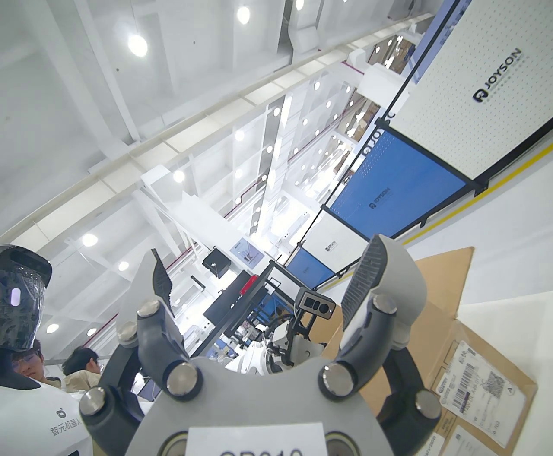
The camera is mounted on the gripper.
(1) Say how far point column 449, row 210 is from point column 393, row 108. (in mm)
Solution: 1216 millimeters
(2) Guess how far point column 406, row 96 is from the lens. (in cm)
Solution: 177 centimeters
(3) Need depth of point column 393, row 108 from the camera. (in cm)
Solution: 188 centimeters
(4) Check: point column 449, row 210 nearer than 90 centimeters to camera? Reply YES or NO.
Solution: NO
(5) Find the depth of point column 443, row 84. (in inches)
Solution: 60 inches
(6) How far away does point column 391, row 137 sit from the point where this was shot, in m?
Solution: 2.05 meters
